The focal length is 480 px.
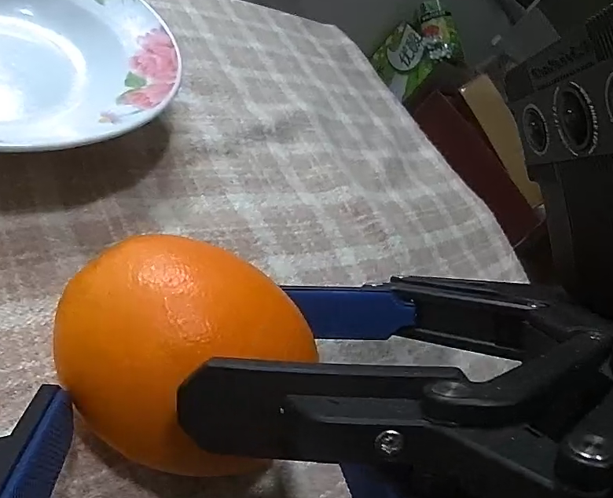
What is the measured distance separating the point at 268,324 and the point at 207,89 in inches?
8.25

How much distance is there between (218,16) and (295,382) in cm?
35.7

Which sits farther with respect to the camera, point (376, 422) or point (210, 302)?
point (210, 302)

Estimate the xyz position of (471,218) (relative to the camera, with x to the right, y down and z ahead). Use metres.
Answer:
(0.138, -0.025, 0.384)

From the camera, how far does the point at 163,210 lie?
0.656 feet

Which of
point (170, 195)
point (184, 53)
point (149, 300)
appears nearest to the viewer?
point (149, 300)

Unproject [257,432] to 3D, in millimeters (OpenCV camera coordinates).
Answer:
(-8, 33, 82)

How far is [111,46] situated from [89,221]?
109mm

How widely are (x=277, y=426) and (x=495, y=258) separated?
0.33m

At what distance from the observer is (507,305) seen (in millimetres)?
142

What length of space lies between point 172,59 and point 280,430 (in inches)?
7.68

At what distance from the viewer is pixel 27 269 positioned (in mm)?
145

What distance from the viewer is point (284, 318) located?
0.383 feet

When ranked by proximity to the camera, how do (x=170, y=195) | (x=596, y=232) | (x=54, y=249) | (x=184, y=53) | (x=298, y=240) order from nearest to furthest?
(x=596, y=232), (x=54, y=249), (x=170, y=195), (x=298, y=240), (x=184, y=53)

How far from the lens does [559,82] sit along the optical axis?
129 mm

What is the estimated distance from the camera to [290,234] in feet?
0.79

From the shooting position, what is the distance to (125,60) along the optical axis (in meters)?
0.22

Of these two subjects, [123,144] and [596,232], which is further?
[123,144]

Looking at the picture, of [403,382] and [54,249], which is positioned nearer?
[403,382]

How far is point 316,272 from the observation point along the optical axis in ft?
0.77

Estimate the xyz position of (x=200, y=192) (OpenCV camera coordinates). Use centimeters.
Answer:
(-4.9, -2.7, 22.2)

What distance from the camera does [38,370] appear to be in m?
0.13

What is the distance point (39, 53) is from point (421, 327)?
217mm
